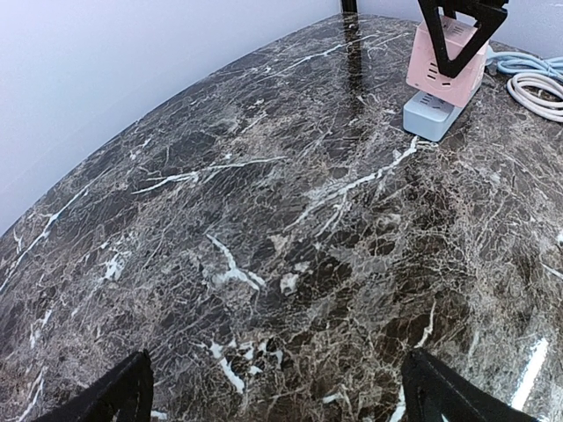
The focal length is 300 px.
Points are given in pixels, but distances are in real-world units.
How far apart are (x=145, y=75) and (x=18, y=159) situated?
9.60 inches

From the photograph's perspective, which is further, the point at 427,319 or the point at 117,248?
the point at 117,248

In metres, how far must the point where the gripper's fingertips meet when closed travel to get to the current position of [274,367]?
0.083

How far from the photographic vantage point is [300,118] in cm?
32.7

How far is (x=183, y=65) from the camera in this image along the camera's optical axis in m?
0.465

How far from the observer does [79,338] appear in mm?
200

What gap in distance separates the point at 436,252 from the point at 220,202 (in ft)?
0.599

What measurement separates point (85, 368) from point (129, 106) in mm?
397

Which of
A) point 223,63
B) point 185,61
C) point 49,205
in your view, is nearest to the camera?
point 49,205

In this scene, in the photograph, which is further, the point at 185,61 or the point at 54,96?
the point at 185,61

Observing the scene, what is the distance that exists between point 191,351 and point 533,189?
1.010 ft

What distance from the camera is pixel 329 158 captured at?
274 mm

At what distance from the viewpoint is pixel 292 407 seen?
0.484ft

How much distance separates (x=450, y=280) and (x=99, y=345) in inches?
10.32

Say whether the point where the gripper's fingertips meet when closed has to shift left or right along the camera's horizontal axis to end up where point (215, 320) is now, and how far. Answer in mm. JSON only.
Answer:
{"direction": "left", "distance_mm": 43}

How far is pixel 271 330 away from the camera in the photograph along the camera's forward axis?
0.182 meters

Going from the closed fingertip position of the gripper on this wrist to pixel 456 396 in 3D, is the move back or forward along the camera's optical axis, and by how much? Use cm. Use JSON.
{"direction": "back", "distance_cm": 3.3}

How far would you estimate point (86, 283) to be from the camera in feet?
0.776

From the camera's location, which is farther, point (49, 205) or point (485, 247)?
point (49, 205)

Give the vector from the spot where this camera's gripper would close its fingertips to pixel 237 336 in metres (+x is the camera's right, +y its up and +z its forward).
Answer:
(-0.026, -0.026, 0.091)

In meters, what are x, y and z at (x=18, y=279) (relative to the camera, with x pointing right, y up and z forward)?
(-0.301, -0.079, 0.261)

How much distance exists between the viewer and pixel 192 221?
0.258 metres

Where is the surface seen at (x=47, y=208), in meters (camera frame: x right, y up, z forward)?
(-0.314, 0.005, 0.336)

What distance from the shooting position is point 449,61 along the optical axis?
191 mm

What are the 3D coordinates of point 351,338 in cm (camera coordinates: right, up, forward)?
(4.6, -7.6, 16.7)

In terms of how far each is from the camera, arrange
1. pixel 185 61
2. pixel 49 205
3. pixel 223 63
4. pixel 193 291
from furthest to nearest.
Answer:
pixel 223 63, pixel 185 61, pixel 49 205, pixel 193 291

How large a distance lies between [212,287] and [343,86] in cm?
29.3
